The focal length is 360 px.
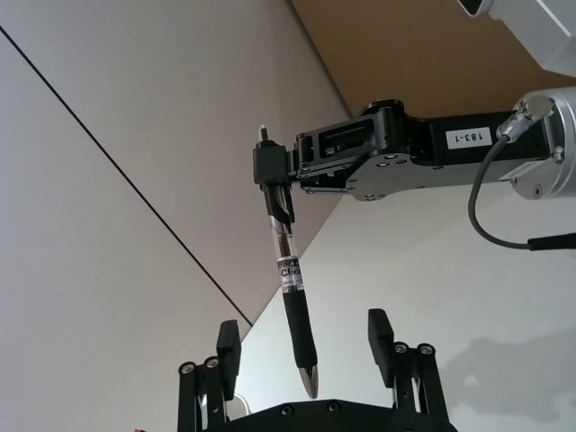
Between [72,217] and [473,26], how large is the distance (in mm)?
717

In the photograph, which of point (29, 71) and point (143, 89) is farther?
point (143, 89)

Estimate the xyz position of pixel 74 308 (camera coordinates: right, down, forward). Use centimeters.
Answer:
(-26.0, 11.8, 42.5)

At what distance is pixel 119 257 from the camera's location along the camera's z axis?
0.474 meters

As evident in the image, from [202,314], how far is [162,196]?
18.9 cm

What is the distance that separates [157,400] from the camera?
18.53 inches

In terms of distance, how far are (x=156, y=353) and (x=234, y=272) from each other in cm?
17.3

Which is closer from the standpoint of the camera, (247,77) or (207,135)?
(207,135)

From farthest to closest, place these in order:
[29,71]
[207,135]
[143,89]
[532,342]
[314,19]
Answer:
[314,19] → [207,135] → [143,89] → [29,71] → [532,342]

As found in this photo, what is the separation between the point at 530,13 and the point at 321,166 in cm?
16.1

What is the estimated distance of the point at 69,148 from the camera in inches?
17.98

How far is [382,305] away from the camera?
470 mm

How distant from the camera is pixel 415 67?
0.726 metres

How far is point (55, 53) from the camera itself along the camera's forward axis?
463mm

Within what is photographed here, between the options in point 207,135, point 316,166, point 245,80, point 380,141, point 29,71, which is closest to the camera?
point 380,141

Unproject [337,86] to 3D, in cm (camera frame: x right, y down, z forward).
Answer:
(11.8, -30.6, 87.5)

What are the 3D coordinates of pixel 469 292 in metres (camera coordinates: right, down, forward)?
(0.210, 0.095, 0.410)

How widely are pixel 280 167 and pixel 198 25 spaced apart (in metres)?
0.541

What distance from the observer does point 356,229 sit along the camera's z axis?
0.676 meters

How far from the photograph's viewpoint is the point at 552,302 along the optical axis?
34.5 centimetres

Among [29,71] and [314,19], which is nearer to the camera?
[29,71]

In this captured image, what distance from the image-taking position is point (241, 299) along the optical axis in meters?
0.597

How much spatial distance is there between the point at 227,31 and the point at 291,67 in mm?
163
